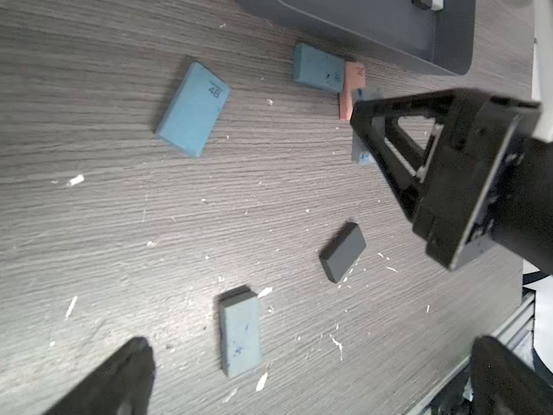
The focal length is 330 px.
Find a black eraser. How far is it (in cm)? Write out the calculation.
Location: (342, 252)
Edges: (325, 273), (360, 230)
Apparent span = √((360 − 325)² + (273 − 230)²) = 55 px
Physical span ≈ 4.7 cm
Distance from the camera = focal length × physical span ÷ apparent span = 330 × 4.7 ÷ 55 = 28.2 cm
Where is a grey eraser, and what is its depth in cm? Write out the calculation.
Location: (241, 332)
Edges: (238, 294), (242, 373)
Apparent span = √((242 − 238)² + (373 − 294)²) = 79 px
Physical span ≈ 4.9 cm
Distance from the camera = focal length × physical span ÷ apparent span = 330 × 4.9 ÷ 79 = 20.5 cm
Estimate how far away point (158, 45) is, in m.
0.180
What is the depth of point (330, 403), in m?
0.288
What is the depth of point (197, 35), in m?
0.194
